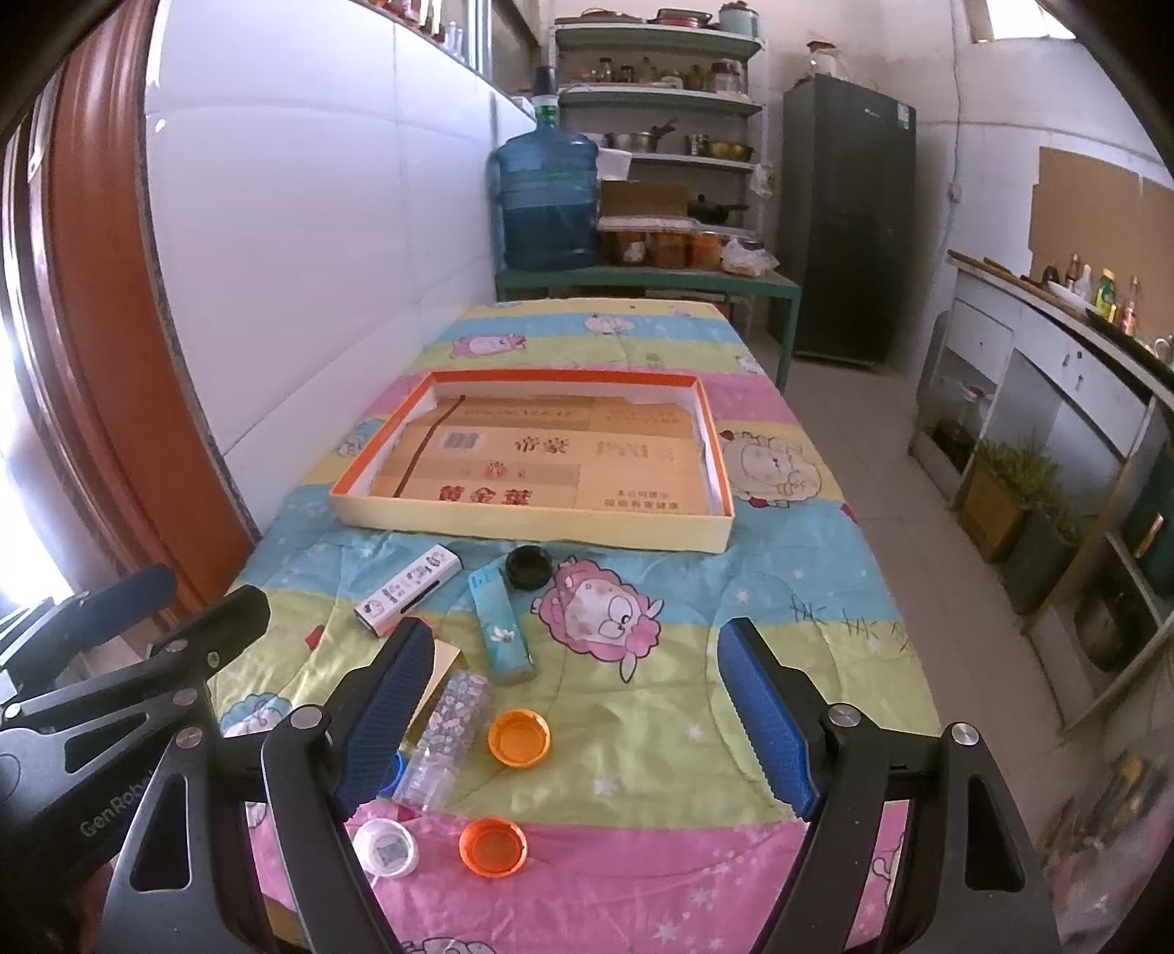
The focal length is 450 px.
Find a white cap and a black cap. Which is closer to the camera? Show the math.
White cap: pixel (385, 848), depth ≈ 15.5 cm
Black cap: pixel (528, 566), depth ≈ 29.1 cm
Depths: 15.5 < 29.1
Closer to the camera: white cap
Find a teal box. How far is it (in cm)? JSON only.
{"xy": [500, 624], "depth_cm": 25.2}
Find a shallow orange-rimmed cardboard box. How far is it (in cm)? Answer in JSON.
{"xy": [528, 530], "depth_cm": 30.8}
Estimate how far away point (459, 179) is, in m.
0.729
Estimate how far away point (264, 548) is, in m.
0.315
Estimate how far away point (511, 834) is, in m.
0.165
